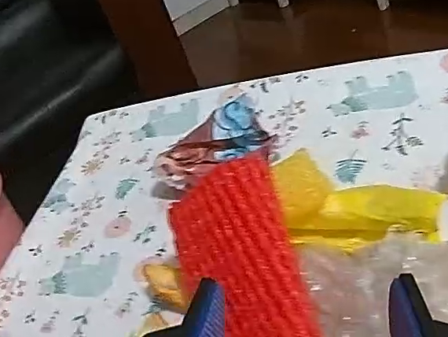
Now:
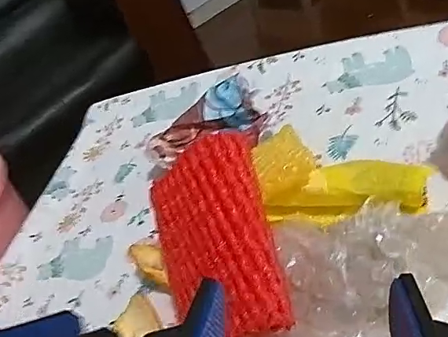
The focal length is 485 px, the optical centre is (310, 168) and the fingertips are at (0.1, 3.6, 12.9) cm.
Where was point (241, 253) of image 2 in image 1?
[267, 277]
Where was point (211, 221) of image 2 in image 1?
[237, 246]
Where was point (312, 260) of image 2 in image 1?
[338, 284]
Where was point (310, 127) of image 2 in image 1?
[318, 149]
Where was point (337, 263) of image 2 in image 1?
[363, 288]
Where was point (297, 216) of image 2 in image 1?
[314, 239]
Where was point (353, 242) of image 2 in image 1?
[378, 268]
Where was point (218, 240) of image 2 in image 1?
[245, 265]
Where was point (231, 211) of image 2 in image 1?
[257, 236]
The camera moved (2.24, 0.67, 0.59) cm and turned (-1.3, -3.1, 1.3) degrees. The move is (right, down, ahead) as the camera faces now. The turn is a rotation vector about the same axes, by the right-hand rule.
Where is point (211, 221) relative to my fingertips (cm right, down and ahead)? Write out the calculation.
Match in image 1: (237, 246)
Lens distortion: small
Corrected for the turn = (237, 246) rotated by (1.3, 3.1, -1.3) degrees = (265, 236)
Parallax in x = 265 − 211 = 54 px
Pixels from centre = 265 − 310 = -45 px
Depth = (focal length × move right − pixels from centre × move ahead) / parallax = (485 × 2.24 − (-45) × 0.59) / 54 = (1086.4 − (-26.55)) / 54 = 1112.95 / 54 = 20.6 cm
Right of the camera = (x − centre x) × depth / focal length = (211 − 310) × 20.6 / 485 = -4.2 cm
Down from the camera = (y − centre y) × depth / focal length = (221 − 168) × 20.6 / 485 = 2.3 cm
From the fingertips = (right, down, depth) − fingertips = (-4.2, 2.3, 20.6) − (0.1, 3.6, 12.9) = (-4.3, -1.3, 7.7) cm
Between the fingers? no
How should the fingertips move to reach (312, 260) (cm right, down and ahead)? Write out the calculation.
Match in image 1: (338, 284)
Lens distortion: small
Corrected for the turn = (338, 284) rotated by (1.3, 3.1, -1.3) degrees = (367, 272)
Parallax in x = 367 − 312 = 55 px
Pixels from centre = 367 − 310 = 57 px
Depth = (focal length × move right − pixels from centre × move ahead) / parallax = (485 × 2.24 − 57 × 0.59) / 55 = (1086.4 − 33.63) / 55 = 1052.77 / 55 = 19.1 cm
Right of the camera = (x − centre x) × depth / focal length = (312 − 310) × 19.1 / 485 = 0.1 cm
Down from the camera = (y − centre y) × depth / focal length = (260 − 168) × 19.1 / 485 = 3.6 cm
From the fingertips = (right, down, depth) − fingertips = (0.1, 3.6, 19.1) − (0.1, 3.6, 12.9) = (0.0, 0.0, 6.2) cm
Between the fingers? no
